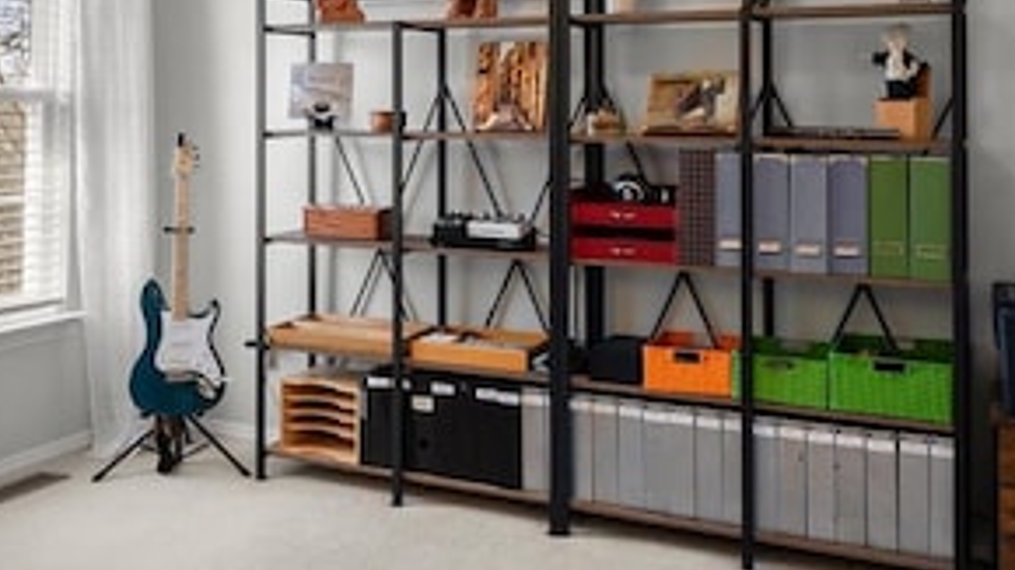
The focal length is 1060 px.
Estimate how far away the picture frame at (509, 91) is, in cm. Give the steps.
Edges: (509, 40), (509, 130)
True span ≈ 32.5 cm
Span in the image = 130 − 40 = 90 px
Distance = focal length × true span / span in the image = 1060 × 32.5 / 90 = 382.8 cm
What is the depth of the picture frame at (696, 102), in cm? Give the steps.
Edges: (645, 102), (738, 102)
True span ≈ 30.7 cm
Span in the image = 738 − 645 = 93 px
Distance = focal length × true span / span in the image = 1060 × 30.7 / 93 = 349.9 cm
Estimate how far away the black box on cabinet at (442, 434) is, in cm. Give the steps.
Edges: (442, 378), (440, 476)
True span ≈ 34.6 cm
Span in the image = √((442 − 440)² + (476 − 378)²) = 98 px
Distance = focal length × true span / span in the image = 1060 × 34.6 / 98 = 374.2 cm
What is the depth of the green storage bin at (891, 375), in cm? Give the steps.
Edges: (827, 380), (953, 380)
True span ≈ 36.6 cm
Span in the image = 953 − 827 = 126 px
Distance = focal length × true span / span in the image = 1060 × 36.6 / 126 = 307.9 cm
